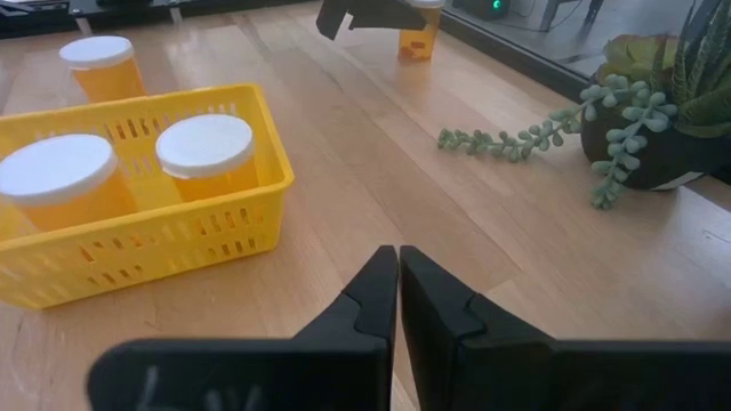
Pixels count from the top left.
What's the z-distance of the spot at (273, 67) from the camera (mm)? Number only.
403

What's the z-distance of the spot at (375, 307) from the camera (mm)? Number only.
67

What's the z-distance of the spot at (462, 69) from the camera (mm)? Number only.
414

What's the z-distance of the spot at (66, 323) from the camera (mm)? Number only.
183

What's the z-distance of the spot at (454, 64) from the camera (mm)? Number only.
423

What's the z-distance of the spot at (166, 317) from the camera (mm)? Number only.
187

